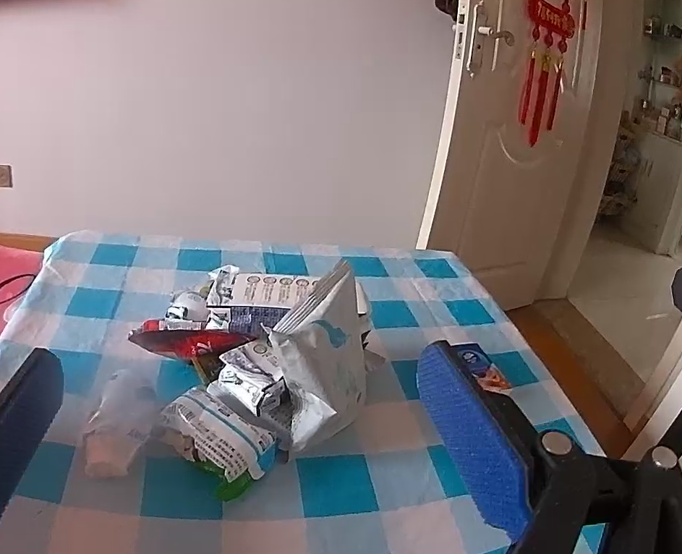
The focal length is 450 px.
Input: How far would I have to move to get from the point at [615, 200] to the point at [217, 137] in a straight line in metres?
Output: About 3.16 metres, straight-line.
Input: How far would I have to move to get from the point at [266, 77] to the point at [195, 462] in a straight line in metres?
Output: About 1.34 metres, straight-line.
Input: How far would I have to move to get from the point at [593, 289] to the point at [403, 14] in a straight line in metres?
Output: About 1.70 metres, straight-line.
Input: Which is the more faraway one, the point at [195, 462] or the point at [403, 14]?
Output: I think the point at [403, 14].
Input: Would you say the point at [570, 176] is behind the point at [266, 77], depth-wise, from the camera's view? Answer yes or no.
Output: yes
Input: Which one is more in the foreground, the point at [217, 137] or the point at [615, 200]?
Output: The closer one is the point at [217, 137].
